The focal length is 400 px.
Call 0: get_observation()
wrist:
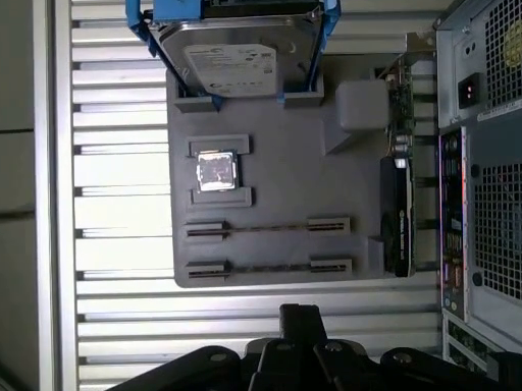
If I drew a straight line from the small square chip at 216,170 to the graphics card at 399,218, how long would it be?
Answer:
About 159 millimeters.
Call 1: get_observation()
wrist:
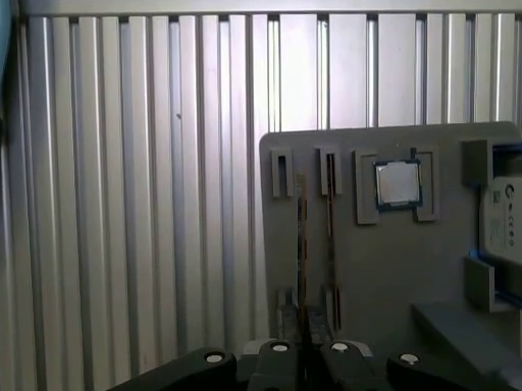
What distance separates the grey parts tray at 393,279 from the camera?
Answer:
About 320 millimeters.
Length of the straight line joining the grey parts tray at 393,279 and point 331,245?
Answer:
About 58 millimeters.
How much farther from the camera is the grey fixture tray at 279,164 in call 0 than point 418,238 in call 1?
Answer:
49 millimeters.
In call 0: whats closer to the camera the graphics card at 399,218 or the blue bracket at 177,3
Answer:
The blue bracket.
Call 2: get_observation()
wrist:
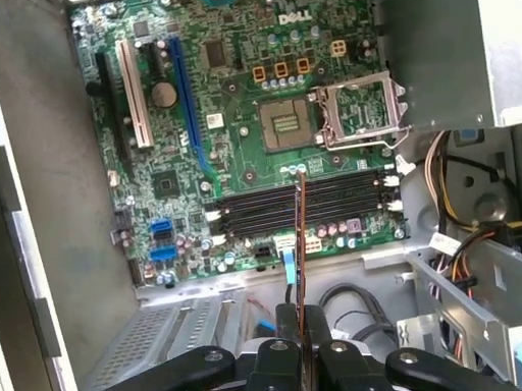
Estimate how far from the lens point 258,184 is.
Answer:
About 346 millimeters.
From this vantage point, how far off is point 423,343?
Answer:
About 318 millimeters.
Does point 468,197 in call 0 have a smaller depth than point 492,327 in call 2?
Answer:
No.
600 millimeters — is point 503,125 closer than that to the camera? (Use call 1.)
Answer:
Yes.
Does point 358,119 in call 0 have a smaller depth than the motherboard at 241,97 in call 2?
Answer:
Yes.
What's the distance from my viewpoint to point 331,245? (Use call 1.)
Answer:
About 315 millimeters.
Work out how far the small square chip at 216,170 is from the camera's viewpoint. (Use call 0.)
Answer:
About 356 millimeters.
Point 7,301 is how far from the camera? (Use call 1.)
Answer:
About 334 millimeters.
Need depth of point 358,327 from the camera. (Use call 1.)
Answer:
About 322 millimeters.
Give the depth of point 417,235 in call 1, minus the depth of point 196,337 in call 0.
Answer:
-59 millimeters.
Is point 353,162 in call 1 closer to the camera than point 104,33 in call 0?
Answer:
Yes.
